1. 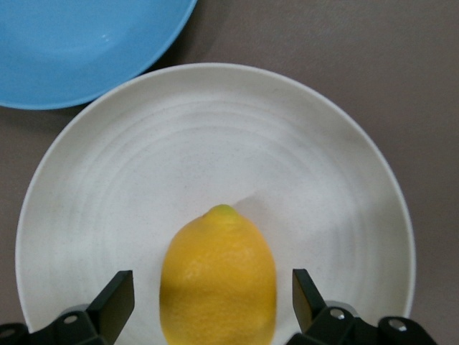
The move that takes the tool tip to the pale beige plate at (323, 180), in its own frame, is 7 centimetres to the right, 6 centimetres up and 1 centimetre forward.
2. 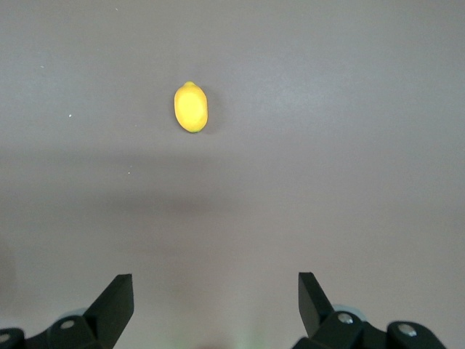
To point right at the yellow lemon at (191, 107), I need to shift 6 centimetres to the left and 14 centimetres up.
